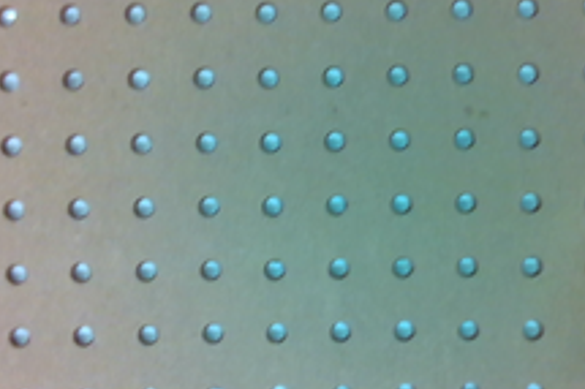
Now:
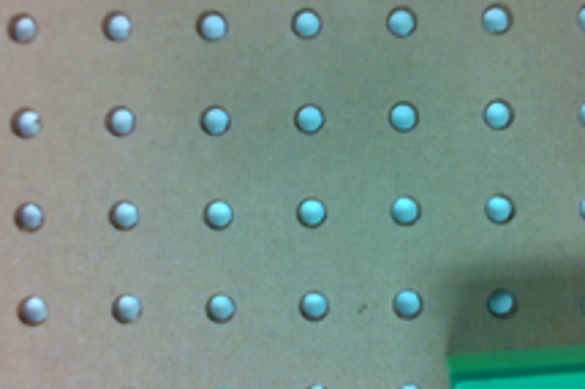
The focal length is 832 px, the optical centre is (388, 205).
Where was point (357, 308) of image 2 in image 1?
out of view
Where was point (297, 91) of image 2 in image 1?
[75, 318]
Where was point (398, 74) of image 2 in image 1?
[144, 307]
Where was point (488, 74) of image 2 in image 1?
[205, 307]
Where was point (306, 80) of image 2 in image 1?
[81, 310]
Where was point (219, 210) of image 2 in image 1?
out of view
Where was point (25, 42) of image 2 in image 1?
out of view
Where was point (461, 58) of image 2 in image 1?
[186, 296]
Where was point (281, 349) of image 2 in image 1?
out of view
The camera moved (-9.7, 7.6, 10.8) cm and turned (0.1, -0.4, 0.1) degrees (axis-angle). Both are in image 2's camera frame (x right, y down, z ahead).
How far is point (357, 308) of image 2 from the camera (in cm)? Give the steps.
Match in image 1: out of view, so can't triangulate
Estimated depth ≈ 22.5 cm
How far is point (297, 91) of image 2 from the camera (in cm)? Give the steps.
Match in image 1: (75, 318)
Lens distortion: small
Without the rotation = (75, 318) rotated by (-0.1, 0.4, -0.1) degrees = (82, 320)
Parallax in y = 320 - 91 = 229 px
Pixels from centre = 320 - 205 = 115 px
Depth = (focal length * move down - pixels from centre * move ahead) / parallax = (832 * 7.6 - 115 * 10.8) / 229 = (6323.2 - 1242) / 229 = 5081.2 / 229 = 22.2 cm
